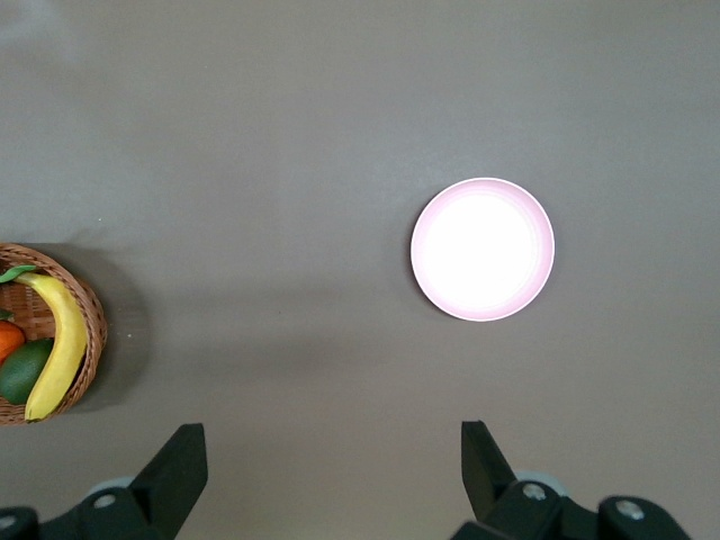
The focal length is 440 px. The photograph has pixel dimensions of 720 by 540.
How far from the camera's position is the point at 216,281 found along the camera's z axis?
62.1cm

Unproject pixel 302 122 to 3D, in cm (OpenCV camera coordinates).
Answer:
(-8.3, -20.6, 59.6)

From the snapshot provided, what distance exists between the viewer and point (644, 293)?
618 mm

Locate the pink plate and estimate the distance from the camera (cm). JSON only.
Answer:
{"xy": [484, 249], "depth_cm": 60.3}

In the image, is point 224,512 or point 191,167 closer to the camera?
point 191,167

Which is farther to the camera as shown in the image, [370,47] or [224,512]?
[224,512]

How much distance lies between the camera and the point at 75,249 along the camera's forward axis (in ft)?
2.026

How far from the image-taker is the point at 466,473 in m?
0.145

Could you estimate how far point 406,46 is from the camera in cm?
58.5

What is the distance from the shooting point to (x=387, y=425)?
2.107 feet

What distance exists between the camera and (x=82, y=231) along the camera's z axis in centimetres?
61.5

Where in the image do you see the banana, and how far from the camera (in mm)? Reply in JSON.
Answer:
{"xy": [62, 344], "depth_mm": 566}

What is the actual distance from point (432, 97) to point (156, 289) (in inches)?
18.61

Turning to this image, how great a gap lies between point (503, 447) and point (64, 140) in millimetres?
768

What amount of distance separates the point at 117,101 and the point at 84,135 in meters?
0.066

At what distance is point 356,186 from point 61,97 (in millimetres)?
425

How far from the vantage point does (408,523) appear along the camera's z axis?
659 mm

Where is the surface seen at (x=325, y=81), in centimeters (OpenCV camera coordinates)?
(-5.0, -25.9, 59.0)
